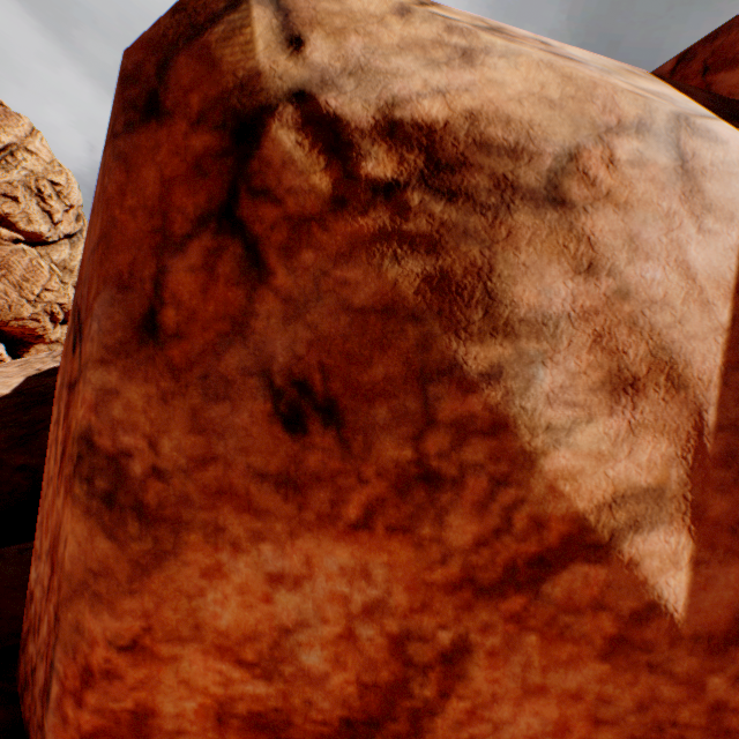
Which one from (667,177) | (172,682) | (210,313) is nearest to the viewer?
(210,313)

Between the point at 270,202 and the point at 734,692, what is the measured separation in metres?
3.69

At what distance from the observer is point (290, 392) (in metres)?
2.07

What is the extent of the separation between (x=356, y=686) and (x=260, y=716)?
2.32 ft

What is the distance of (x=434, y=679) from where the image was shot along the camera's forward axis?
224cm

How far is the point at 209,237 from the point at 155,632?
8.29ft

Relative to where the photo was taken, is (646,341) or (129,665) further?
(129,665)

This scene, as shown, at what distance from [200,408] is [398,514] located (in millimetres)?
1300

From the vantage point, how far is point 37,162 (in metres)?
40.9

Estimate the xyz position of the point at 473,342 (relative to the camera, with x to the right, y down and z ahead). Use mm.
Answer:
(555, -144, 1963)

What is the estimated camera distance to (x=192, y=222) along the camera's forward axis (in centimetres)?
210

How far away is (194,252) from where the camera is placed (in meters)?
2.09

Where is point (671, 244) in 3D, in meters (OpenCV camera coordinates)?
(1.83, -0.76, 2.24)

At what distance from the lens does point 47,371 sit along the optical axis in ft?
44.5

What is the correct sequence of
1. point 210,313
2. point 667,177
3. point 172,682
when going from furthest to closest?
1. point 172,682
2. point 667,177
3. point 210,313

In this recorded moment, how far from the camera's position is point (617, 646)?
2080 millimetres

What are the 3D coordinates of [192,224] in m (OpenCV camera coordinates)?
(-1.01, -0.82, 2.10)

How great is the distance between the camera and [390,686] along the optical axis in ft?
7.48

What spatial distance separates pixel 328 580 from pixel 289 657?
0.62m

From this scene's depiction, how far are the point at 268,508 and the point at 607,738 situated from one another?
2.41 metres

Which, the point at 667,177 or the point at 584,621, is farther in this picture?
the point at 667,177

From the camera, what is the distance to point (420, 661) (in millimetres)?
2230
